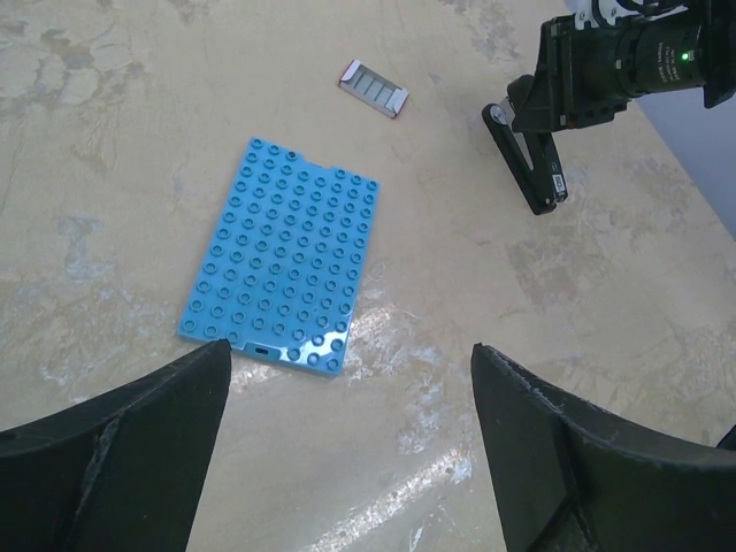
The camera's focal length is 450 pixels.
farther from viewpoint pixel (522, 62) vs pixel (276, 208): pixel (522, 62)
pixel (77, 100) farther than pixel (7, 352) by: 0.081 meters
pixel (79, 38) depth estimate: 0.403 meters
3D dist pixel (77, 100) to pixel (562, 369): 0.514 meters
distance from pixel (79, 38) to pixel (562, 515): 0.514 meters
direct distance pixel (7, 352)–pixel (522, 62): 0.654 meters
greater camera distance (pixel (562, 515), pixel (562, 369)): pixel (562, 369)
